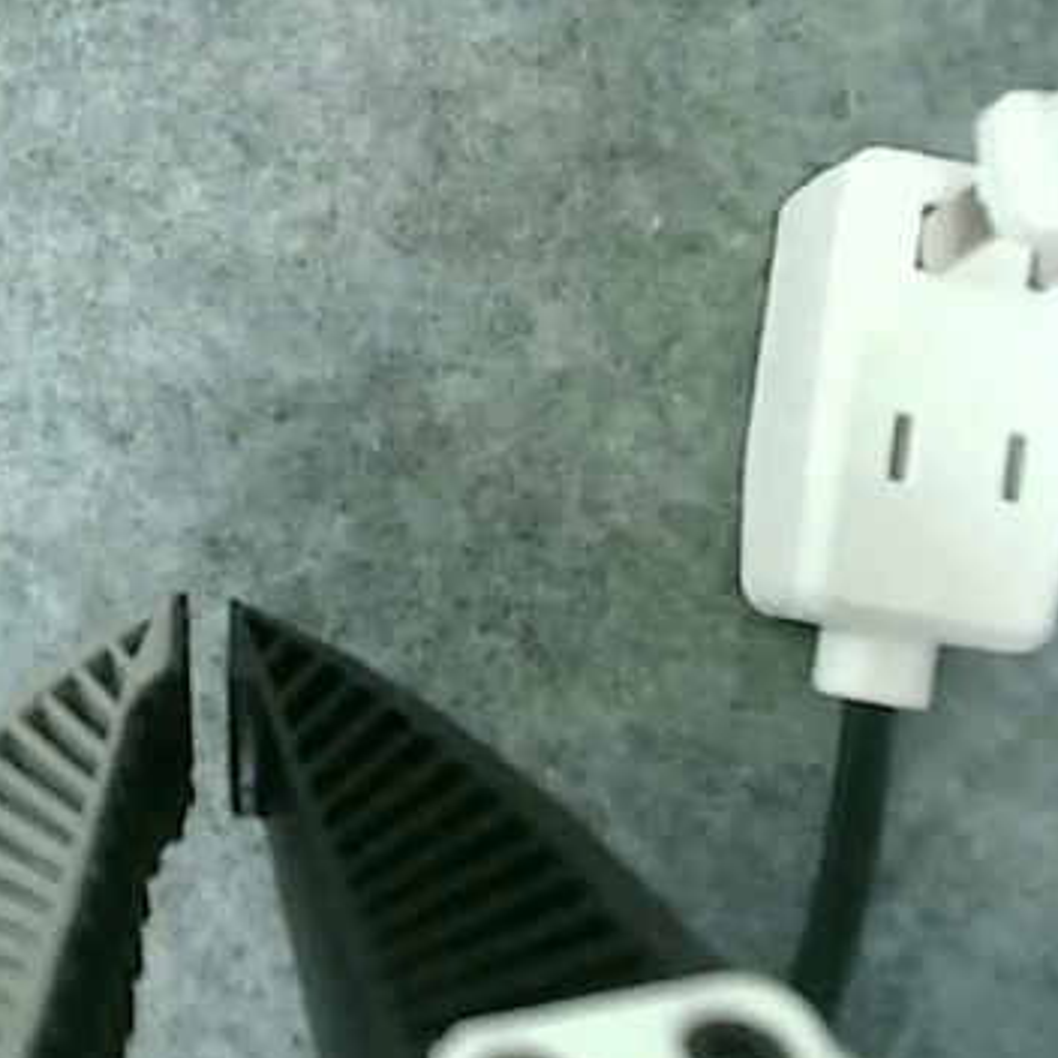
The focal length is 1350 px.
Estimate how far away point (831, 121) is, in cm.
16.2
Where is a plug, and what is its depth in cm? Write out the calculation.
Position in the image: (930, 368)
Edge pixels: (883, 701), (960, 162)
Span in pixels = sqrt((960 - 883)^2 + (701 - 162)^2) = 544 px
Real span ≈ 5.6 cm
Distance = focal length * real span / span in pixels = 1350 * 5.6 / 544 = 13.9 cm
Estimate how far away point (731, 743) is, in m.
0.153
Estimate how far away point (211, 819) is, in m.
0.154
